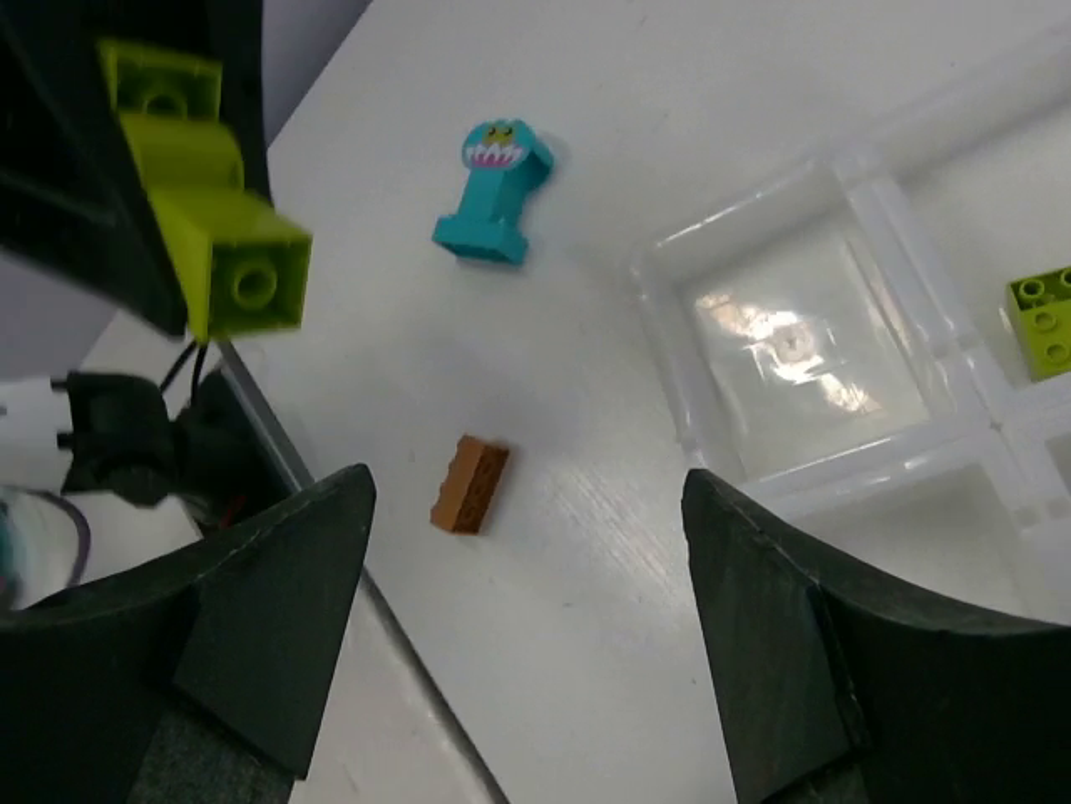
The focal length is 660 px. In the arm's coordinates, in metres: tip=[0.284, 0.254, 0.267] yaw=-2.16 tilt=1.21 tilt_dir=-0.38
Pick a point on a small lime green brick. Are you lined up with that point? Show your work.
Small lime green brick: pixel (240, 258)
Going straight down, the gripper lands at: (764, 544)
Error right in the picture ≈ -0.079 m
Error up in the picture ≈ 0.065 m
Picture right, in the arm's axes = (cos(yaw), sin(yaw)) = (cos(-2.16), sin(-2.16)) = (-0.556, -0.831)
Picture up, in the arm's axes = (-sin(yaw), cos(yaw)) = (0.831, -0.556)
Move = error right · picture right + error up · picture up = -0.079 · (-0.556, -0.831) + 0.065 · (0.831, -0.556) = (0.098, 0.030) m
New position = tip + move = (0.284, 0.254) + (0.098, 0.030) = (0.382, 0.284) m
Length of the move = √(0.098² + 0.030²) = 0.102 m
Lined up (within 0.02 m)? 0.102 ≥ 0.02, so no
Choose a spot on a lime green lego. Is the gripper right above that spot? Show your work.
Lime green lego: pixel (176, 151)
Going straight down, the gripper lands at: (764, 544)
Error right in the picture ≈ -0.102 m
Error up in the picture ≈ 0.102 m
Picture right, in the arm's axes = (cos(yaw), sin(yaw)) = (cos(-2.16), sin(-2.16)) = (-0.556, -0.831)
Picture up, in the arm's axes = (-sin(yaw), cos(yaw)) = (0.831, -0.556)
Move = error right · picture right + error up · picture up = -0.102 · (-0.556, -0.831) + 0.102 · (0.831, -0.556) = (0.141, 0.028) m
New position = tip + move = (0.284, 0.254) + (0.141, 0.028) = (0.425, 0.282) m
Length of the move = √(0.141² + 0.028²) = 0.144 m
Lined up (within 0.02 m)? 0.144 ≥ 0.02, so no
